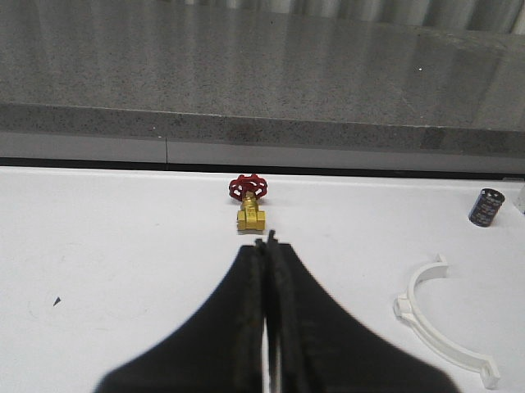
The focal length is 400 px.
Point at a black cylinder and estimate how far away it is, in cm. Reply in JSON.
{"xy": [490, 200], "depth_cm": 53.4}
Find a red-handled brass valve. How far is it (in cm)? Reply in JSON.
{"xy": [247, 188], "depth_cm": 53.2}
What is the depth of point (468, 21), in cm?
110.4
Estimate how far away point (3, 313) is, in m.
0.378
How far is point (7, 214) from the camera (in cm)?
48.8
